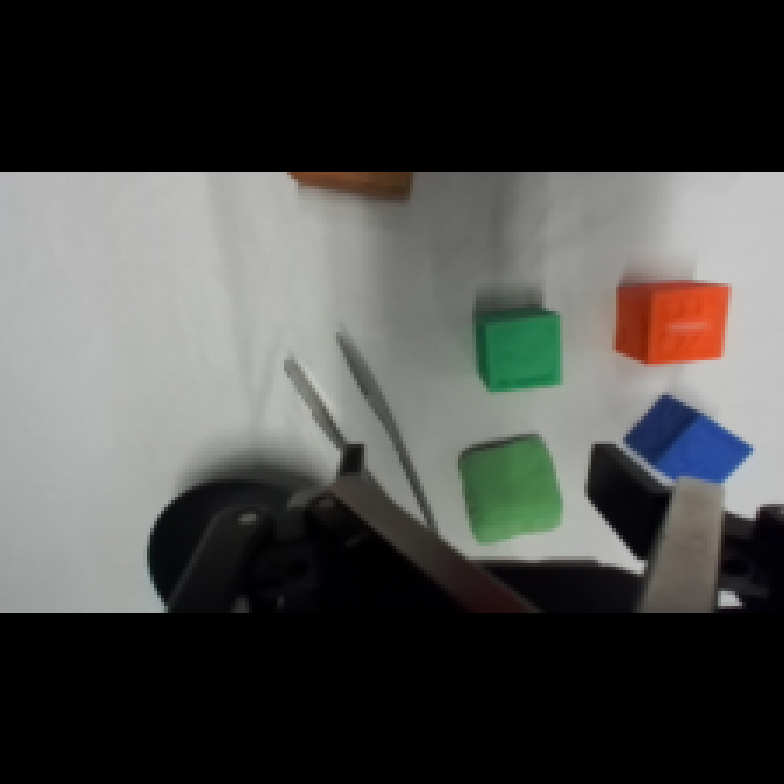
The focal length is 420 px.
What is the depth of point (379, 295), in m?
0.365
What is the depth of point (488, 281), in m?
0.360
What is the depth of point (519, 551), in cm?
43.7
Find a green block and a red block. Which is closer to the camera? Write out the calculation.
Green block: pixel (509, 491), depth ≈ 38.4 cm
Red block: pixel (656, 323), depth ≈ 31.6 cm
Compare the depths: 31.6 < 38.4
Closer to the camera: red block
